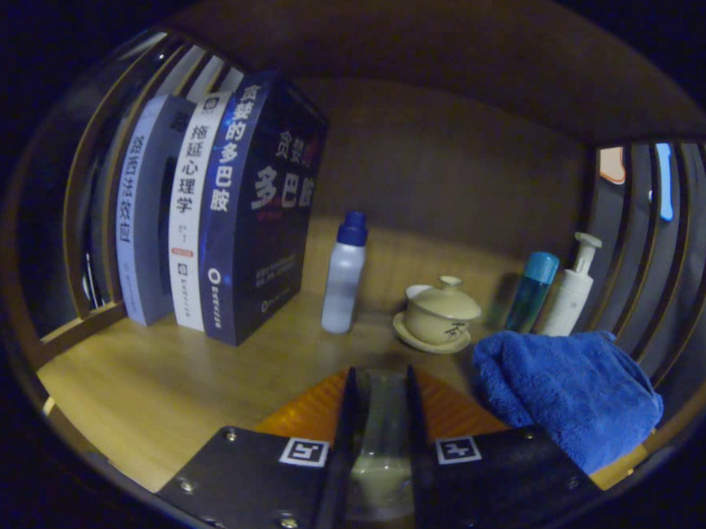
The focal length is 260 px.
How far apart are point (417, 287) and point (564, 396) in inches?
8.27

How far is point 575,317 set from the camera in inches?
9.04

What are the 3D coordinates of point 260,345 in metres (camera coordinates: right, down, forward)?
(-0.088, 0.085, 0.222)

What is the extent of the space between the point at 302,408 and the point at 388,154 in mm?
323

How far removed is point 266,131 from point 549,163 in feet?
1.203

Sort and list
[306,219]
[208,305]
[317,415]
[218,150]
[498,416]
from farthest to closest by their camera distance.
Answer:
[306,219] → [208,305] → [218,150] → [498,416] → [317,415]

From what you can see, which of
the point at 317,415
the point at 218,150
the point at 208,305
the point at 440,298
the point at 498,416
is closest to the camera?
the point at 317,415

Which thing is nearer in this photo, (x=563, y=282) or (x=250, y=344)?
(x=250, y=344)

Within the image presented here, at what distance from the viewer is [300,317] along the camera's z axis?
292 mm

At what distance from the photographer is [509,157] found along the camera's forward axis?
0.282 m

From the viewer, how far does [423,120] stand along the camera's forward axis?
289mm

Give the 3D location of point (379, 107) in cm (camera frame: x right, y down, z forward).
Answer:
(2.8, -24.5, 29.3)

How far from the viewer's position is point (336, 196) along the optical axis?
33.0 cm

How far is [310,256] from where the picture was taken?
1.158 ft

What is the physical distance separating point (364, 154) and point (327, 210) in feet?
0.320

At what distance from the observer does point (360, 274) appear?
0.251 meters

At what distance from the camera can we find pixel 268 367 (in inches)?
7.61

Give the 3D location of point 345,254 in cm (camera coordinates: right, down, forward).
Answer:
(-0.8, -1.0, 24.3)

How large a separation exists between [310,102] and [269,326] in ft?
0.913

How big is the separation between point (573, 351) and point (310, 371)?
23.9cm

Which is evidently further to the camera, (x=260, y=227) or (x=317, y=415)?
(x=260, y=227)

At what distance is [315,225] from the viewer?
0.342 meters

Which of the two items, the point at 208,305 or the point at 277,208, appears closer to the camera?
the point at 208,305
